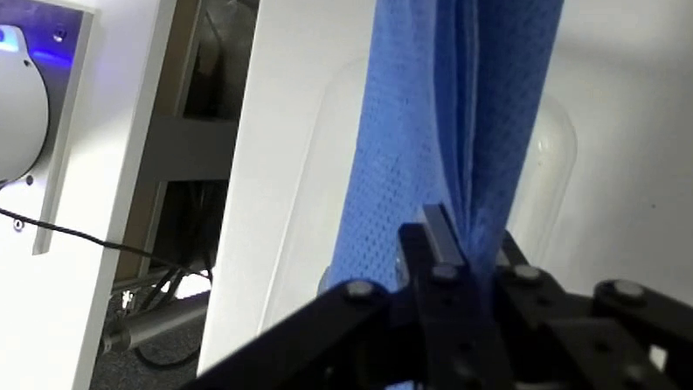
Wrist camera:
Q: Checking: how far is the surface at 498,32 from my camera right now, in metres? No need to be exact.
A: 0.16 metres
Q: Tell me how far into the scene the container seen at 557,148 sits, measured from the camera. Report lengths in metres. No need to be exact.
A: 0.30 metres
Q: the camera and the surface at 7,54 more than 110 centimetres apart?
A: no
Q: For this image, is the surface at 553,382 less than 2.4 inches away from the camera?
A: no
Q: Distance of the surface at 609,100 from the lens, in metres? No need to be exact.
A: 0.29 metres
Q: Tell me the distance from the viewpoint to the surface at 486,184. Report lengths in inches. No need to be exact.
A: 6 inches
